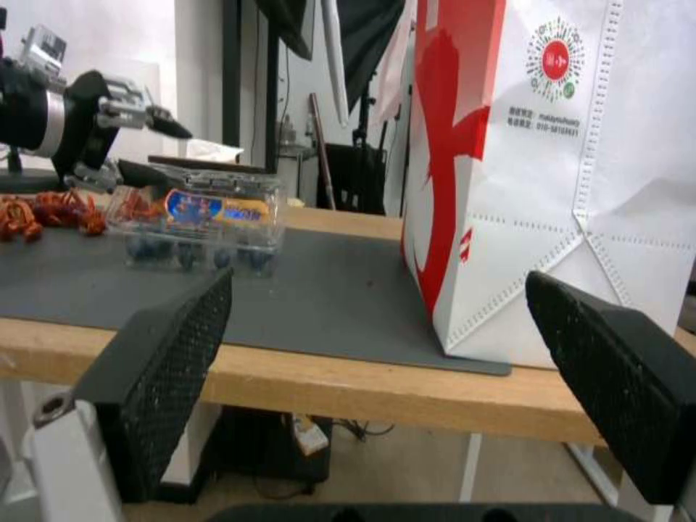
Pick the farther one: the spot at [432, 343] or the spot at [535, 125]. The spot at [432, 343].
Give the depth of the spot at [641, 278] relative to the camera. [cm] About 27.2 centimetres.
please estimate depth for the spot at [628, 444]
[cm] About 8.0 centimetres.
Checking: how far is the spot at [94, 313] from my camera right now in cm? About 31.6 centimetres.
